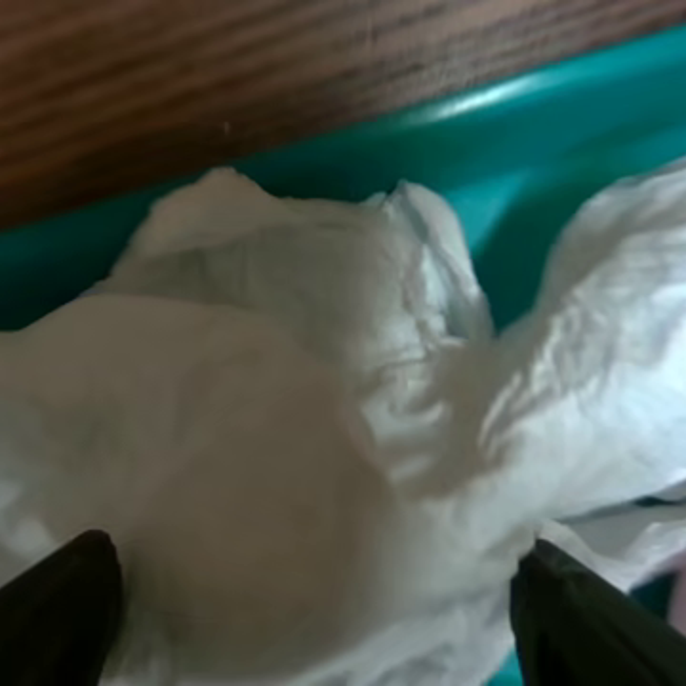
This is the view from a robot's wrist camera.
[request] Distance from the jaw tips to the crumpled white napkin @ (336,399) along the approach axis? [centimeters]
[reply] The crumpled white napkin @ (336,399): 0.8 centimeters.
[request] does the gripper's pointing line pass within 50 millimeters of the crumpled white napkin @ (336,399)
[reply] Yep.
